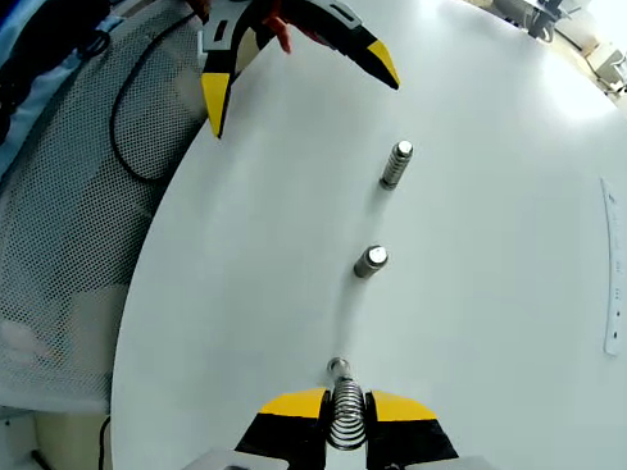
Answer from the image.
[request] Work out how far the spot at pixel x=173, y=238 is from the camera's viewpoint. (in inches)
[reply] Depth: 9.1 inches.
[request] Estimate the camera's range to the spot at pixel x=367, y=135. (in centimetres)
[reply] Around 26.0 centimetres.
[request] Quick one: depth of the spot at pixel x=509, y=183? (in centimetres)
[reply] Looks like 24.4 centimetres.
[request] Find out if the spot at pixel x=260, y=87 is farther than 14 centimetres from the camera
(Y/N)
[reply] Y.
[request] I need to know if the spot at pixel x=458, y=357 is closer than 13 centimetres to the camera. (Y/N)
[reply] N.
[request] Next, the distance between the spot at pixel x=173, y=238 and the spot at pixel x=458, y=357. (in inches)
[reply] Estimated: 11.0 inches.
